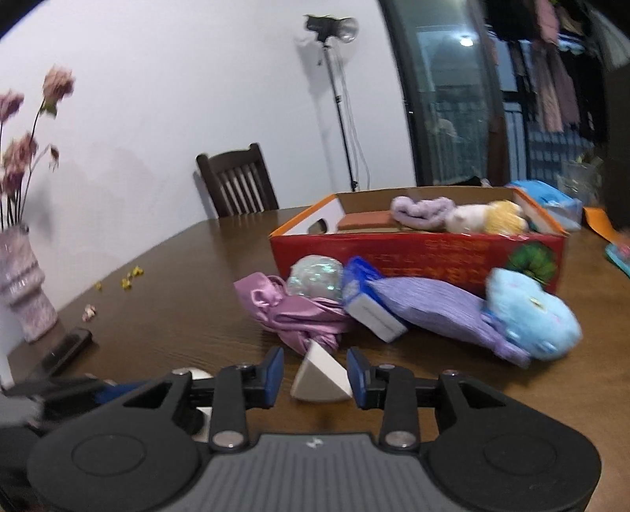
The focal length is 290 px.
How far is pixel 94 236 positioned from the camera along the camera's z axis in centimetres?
61.5

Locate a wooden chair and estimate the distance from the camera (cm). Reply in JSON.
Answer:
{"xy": [236, 181], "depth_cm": 106.5}

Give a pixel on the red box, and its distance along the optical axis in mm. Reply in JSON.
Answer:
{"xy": [417, 252], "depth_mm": 270}

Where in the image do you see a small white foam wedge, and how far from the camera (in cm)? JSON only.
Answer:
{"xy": [321, 375], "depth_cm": 19.1}

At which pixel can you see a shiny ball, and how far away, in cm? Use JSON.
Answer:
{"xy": [315, 275], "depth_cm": 27.7}

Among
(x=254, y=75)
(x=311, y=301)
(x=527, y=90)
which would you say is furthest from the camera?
(x=527, y=90)

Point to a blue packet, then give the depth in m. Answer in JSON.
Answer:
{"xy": [365, 299], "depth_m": 0.223}

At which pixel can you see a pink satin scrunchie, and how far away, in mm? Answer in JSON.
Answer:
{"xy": [299, 315], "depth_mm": 230}

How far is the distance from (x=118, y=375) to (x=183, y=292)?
7.44 inches

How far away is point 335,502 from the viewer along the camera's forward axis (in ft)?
0.126

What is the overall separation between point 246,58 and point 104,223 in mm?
1070

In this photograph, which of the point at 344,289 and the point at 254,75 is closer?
the point at 344,289

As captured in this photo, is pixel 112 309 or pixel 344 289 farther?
pixel 112 309

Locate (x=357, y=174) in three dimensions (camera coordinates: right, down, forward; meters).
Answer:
(0.276, -0.737, 1.851)

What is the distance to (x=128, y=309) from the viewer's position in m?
0.424

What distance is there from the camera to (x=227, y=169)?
39.57 inches

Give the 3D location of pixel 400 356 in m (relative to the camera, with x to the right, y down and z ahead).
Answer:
(0.067, 0.058, 0.224)

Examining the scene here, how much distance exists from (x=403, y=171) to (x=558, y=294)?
1745 millimetres

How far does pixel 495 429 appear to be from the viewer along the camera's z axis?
0.052m

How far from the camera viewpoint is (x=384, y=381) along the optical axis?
0.315 feet

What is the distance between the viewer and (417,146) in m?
1.703

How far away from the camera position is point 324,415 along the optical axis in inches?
7.46

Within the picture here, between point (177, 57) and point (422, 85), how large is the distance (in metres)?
1.533
